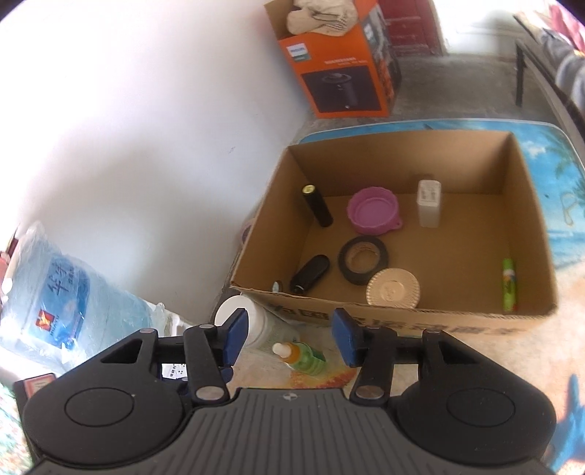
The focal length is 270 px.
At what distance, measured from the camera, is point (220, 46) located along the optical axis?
0.839 meters

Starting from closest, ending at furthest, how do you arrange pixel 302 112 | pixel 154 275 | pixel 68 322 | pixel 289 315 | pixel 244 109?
pixel 289 315, pixel 68 322, pixel 154 275, pixel 244 109, pixel 302 112

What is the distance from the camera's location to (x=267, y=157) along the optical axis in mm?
1189

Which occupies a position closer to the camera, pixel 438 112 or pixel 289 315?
pixel 289 315

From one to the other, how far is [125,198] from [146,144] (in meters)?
0.178

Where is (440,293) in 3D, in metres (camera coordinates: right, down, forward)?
(0.170, 0.050, 0.276)

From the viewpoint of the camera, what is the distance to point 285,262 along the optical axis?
14.00 inches

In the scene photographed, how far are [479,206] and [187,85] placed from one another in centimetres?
92.5

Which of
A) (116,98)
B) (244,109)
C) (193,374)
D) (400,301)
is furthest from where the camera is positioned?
(244,109)

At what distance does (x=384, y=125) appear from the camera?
1.512 feet

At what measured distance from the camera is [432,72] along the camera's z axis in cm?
120.5

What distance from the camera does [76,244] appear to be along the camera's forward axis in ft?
1.853

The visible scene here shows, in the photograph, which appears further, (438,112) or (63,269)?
(438,112)

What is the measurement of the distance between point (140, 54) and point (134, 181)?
0.425m

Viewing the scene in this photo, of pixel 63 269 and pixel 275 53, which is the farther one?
pixel 275 53

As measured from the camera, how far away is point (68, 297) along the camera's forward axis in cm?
37.5

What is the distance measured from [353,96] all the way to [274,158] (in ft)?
1.618

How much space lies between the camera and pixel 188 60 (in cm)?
74.9

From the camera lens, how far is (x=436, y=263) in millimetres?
296

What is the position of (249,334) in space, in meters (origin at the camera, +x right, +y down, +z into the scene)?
(-0.038, 0.079, 0.245)

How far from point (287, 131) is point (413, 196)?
108.1cm

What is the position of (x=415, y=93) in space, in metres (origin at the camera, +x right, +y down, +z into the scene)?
(0.658, -0.826, 1.168)

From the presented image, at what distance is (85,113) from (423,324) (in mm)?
860
